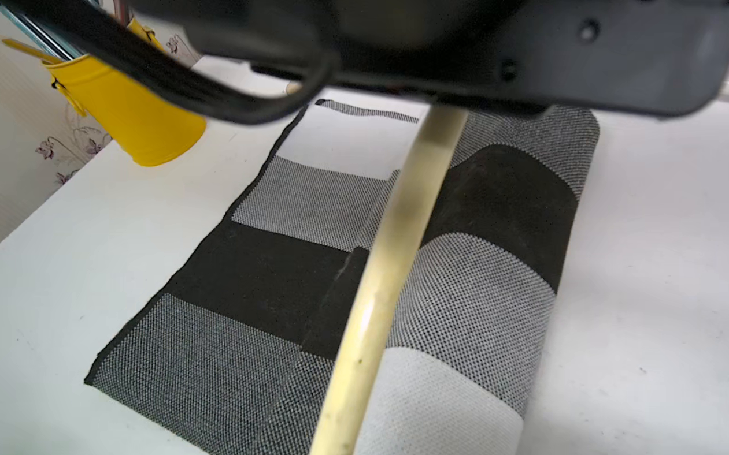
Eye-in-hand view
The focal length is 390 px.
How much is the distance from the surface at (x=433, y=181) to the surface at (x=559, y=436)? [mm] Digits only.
163
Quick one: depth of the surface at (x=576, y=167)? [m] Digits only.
0.254
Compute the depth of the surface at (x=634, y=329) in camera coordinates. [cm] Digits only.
20.7
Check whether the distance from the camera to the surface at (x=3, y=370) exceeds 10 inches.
yes
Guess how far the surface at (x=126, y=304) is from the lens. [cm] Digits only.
35.3
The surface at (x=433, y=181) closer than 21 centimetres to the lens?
yes
